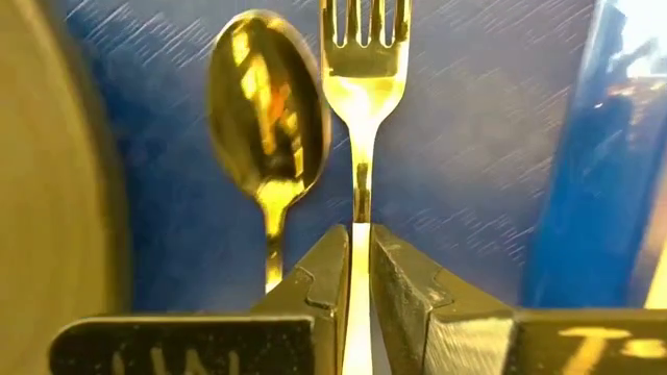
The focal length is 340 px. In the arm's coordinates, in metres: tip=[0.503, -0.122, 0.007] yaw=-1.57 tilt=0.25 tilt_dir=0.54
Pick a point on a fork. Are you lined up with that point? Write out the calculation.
Fork: at (361, 63)
Where the gripper would land: (365, 235)
Gap right in the picture ≈ -0.001 m
Gap up in the picture ≈ 0.056 m
Picture right, in the arm's axes = (cos(yaw), sin(yaw)) = (cos(-1.57), sin(-1.57)) = (0.001, -1.000)
Picture up, in the arm's axes = (-sin(yaw), cos(yaw)) = (1.000, 0.001)
Move = gap right × picture right + gap up × picture up = -0.001 × (0.001, -1.000) + 0.056 × (1.000, 0.001) = (0.056, 0.001) m
Goal = tip + move = (0.503, -0.122) + (0.056, 0.001) = (0.559, -0.121) m
Distance to move = √(0.056² + 0.001²) = 0.056 m
Lined up (within 0.02 m)? 0.056 ≥ 0.02, so no
